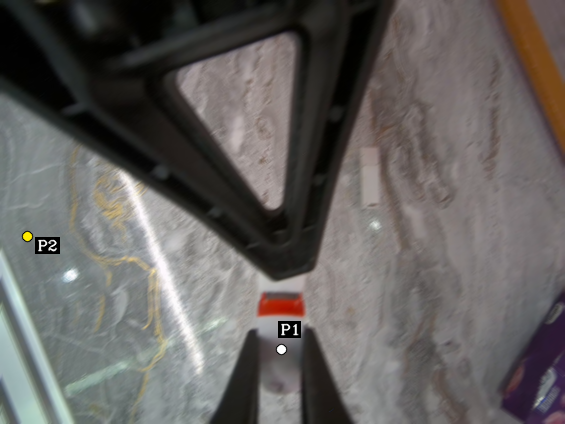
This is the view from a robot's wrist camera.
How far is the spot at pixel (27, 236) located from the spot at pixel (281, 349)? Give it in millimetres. Approx. 260 mm
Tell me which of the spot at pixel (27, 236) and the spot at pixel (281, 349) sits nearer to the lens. The spot at pixel (281, 349)
